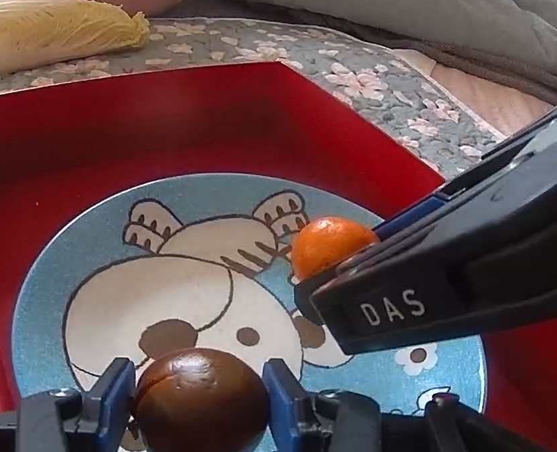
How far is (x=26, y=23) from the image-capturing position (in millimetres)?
435

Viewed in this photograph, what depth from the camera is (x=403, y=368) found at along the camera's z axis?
228 mm

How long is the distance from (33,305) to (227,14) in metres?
0.65

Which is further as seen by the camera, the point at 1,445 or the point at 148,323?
the point at 148,323

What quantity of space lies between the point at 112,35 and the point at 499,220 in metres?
0.51

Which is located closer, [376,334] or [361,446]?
[361,446]

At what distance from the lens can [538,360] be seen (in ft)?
0.74

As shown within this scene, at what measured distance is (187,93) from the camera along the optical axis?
335 millimetres

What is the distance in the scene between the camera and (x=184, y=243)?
0.875ft

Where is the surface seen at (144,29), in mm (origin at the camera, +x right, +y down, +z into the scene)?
(-143, -222, 515)

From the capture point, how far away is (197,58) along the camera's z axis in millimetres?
522

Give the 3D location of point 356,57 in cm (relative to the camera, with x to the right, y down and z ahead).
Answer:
(9.7, -20.0, 56.9)

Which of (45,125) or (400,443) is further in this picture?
(45,125)

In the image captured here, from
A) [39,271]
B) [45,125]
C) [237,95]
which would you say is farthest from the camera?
[237,95]

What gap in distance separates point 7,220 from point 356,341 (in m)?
0.23

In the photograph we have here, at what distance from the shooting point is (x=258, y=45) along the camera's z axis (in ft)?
1.88

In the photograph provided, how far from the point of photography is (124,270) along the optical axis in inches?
9.48

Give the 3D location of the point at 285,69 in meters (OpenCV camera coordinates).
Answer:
(0.008, -0.117, 0.361)

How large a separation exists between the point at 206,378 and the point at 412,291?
2.38 inches

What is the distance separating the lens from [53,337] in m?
0.19

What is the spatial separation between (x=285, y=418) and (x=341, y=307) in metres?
0.03

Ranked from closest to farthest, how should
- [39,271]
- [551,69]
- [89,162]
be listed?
1. [39,271]
2. [89,162]
3. [551,69]

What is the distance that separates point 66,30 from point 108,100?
0.23m
